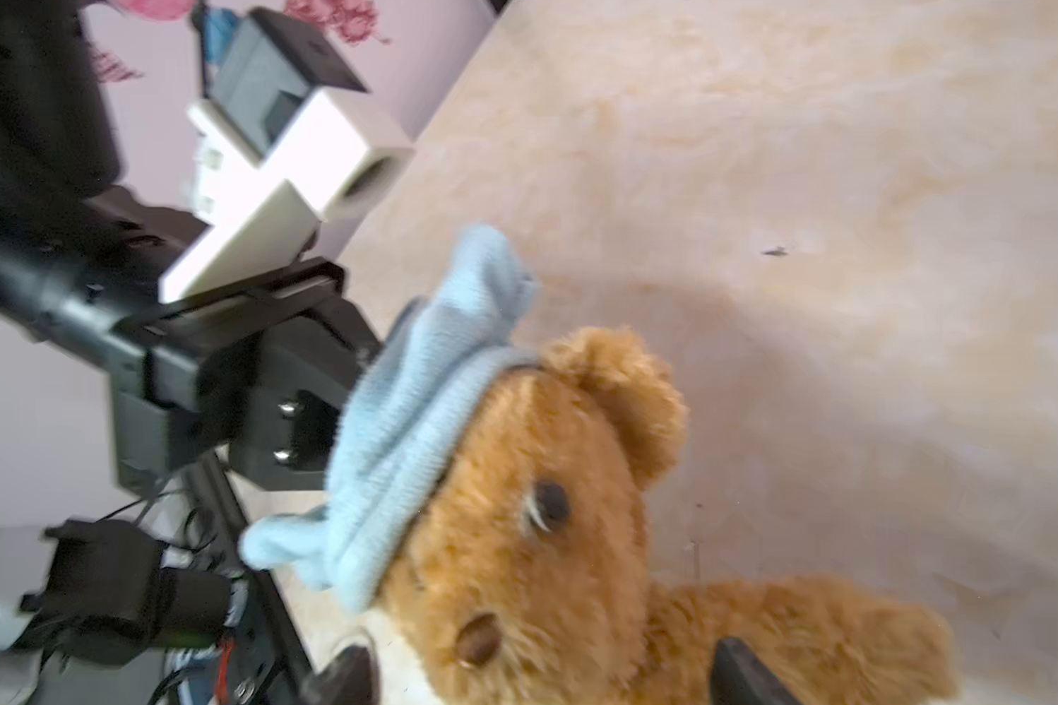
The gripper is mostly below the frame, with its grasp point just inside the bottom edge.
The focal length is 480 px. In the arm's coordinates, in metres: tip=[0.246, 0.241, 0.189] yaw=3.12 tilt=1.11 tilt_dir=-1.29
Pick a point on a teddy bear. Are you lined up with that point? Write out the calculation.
Teddy bear: pixel (566, 652)
Going straight down, the gripper lands at: (659, 680)
Offset right in the image ~ -0.012 m
Offset up in the image ~ 0.005 m
Image right, in the arm's axes = (cos(yaw), sin(yaw)) = (cos(3.12), sin(3.12)) = (-1.000, 0.022)
Image up, in the arm's axes = (-sin(yaw), cos(yaw)) = (-0.022, -1.000)
Move = offset right * image right + offset up * image up = -0.012 * (-1.000, 0.022) + 0.005 * (-0.022, -1.000) = (0.012, -0.005) m
Target = tip + move = (0.246, 0.241) + (0.012, -0.005) = (0.258, 0.236) m
Length of the move = sqrt(0.012**2 + (-0.005)**2) = 0.013 m
Lined up (within 0.02 m)? 0.013 < 0.02, so yes
